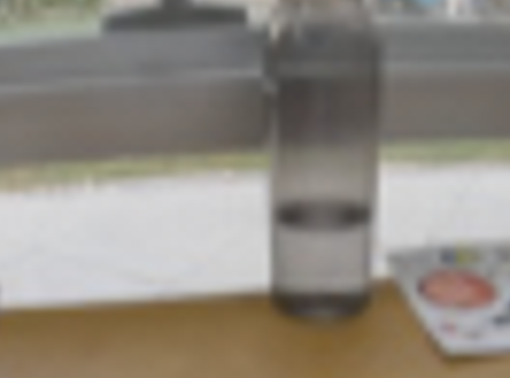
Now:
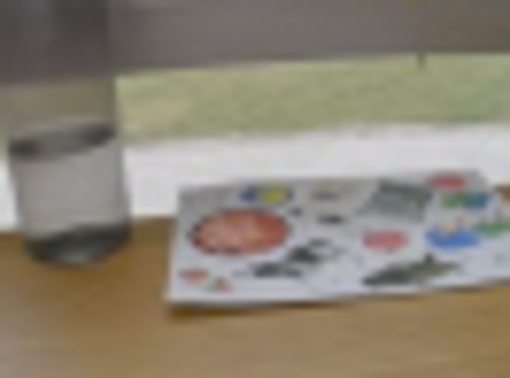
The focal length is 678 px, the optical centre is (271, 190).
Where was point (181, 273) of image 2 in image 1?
[439, 328]
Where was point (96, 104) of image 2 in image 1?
[361, 184]
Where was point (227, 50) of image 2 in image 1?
[418, 130]
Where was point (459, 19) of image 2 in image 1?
out of view
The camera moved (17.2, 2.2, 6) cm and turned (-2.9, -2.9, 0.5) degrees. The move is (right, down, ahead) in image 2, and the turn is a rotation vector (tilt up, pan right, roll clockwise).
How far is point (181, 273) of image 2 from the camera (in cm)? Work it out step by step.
Same point in image 1: (439, 328)
Lens distortion: small
Without the rotation = (439, 328) rotated by (2.9, 2.9, -0.5) degrees = (475, 293)
Parallax in x = 475 - 181 = 294 px
Pixels from centre = 475 - 271 = 204 px
Depth = (focal length * move right - pixels from centre * move ahead) / parallax = (678 * 17.2 - 204 * 6) / 294 = (11661.6 - 1224) / 294 = 10437.6 / 294 = 35.5 cm
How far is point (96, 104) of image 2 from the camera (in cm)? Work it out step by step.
Same point in image 1: (361, 184)
Lens distortion: too large to triangulate
Estimated depth: about 35.7 cm
